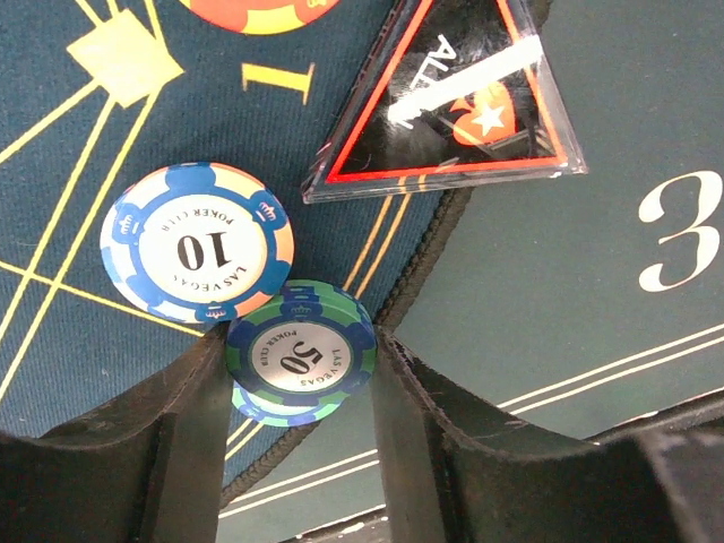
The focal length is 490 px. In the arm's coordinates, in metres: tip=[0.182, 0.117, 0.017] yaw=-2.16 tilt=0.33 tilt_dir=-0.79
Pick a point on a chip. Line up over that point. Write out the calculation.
Chip: at (196, 231)
Going straight down, the gripper lands at: (300, 365)
Error right in the image ≈ -0.024 m
Error up in the image ≈ 0.052 m
Image right, in the arm's axes = (cos(yaw), sin(yaw)) = (cos(-2.16), sin(-2.16)) = (-0.556, -0.831)
Image up, in the arm's axes = (-sin(yaw), cos(yaw)) = (0.831, -0.556)
Move = error right * image right + error up * image up = -0.024 * (-0.556, -0.831) + 0.052 * (0.831, -0.556) = (0.057, -0.009) m
New position = tip + move = (0.182, 0.117) + (0.057, -0.009) = (0.239, 0.108) m
Length of the move = sqrt(0.057^2 + (-0.009)^2) = 0.058 m
Already lined up (within 0.02 m)? 0.058 >= 0.02, so no
